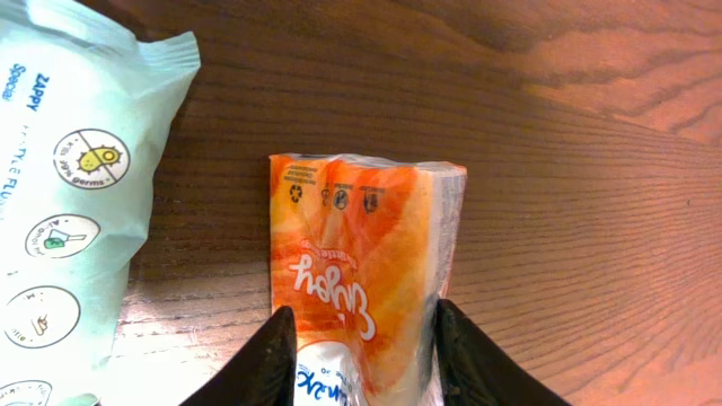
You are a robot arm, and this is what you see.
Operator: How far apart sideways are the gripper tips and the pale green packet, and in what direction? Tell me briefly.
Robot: That's 52 mm to the left.
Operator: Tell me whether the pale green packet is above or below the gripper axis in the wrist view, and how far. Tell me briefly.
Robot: Should be 62 mm up.
